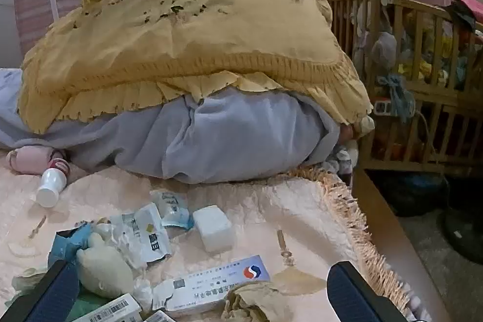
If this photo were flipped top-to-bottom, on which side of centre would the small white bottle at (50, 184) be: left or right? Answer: Left.
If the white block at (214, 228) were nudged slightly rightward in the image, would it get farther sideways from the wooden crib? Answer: No.
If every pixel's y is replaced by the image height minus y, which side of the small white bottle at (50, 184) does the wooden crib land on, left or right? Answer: Right.
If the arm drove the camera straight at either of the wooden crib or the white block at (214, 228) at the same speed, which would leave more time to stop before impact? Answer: The wooden crib.
